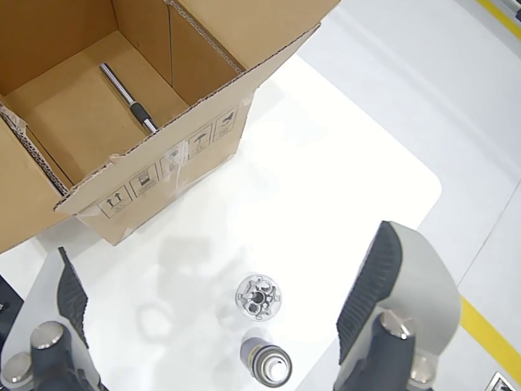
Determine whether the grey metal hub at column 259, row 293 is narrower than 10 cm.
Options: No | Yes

Yes

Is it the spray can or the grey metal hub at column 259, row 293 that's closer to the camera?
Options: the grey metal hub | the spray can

the spray can

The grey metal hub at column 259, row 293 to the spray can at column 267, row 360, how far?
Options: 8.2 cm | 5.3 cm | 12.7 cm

8.2 cm

